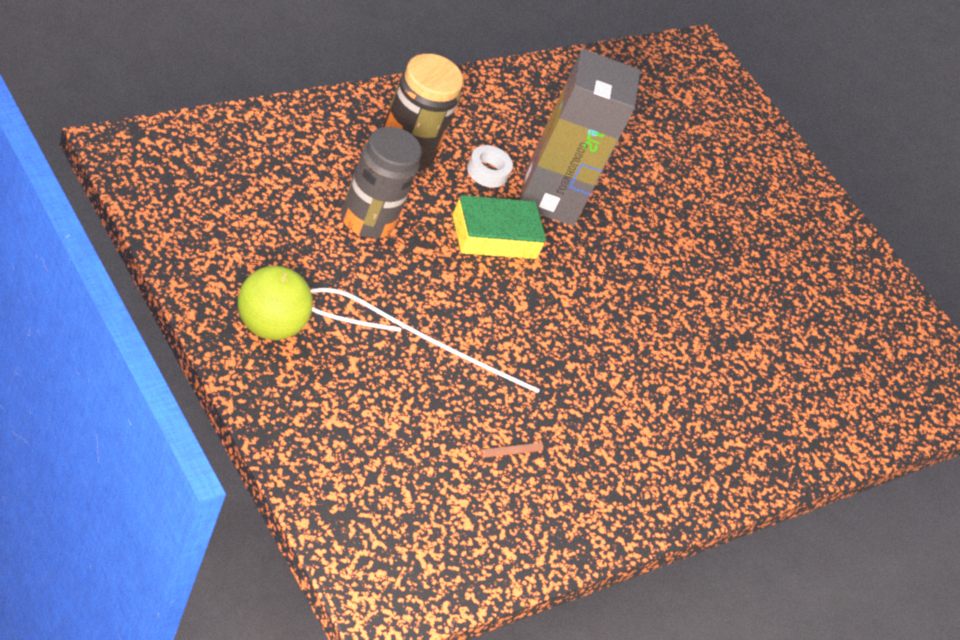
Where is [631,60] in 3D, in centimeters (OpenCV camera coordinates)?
(20.2, -34.7, 236.4)

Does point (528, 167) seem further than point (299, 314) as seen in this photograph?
Yes

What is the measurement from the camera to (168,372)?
2574mm

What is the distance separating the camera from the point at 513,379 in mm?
1923

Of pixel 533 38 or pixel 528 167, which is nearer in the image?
pixel 528 167

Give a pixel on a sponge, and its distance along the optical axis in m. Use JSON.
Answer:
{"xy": [498, 227], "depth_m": 2.025}

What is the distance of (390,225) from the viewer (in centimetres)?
198.7

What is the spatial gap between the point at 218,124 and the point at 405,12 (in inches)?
51.16

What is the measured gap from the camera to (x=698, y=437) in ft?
6.42

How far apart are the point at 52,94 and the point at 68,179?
189 mm

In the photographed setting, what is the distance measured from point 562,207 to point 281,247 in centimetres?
35.4

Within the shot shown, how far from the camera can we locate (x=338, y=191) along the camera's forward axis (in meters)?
2.03

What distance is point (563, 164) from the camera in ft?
6.72

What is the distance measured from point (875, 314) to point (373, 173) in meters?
0.68

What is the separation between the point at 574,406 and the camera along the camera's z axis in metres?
1.93

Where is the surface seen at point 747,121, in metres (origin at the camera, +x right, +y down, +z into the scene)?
(0.356, -0.264, 2.356)

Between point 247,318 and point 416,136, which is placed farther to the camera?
point 416,136

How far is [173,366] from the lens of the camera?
258.4 centimetres
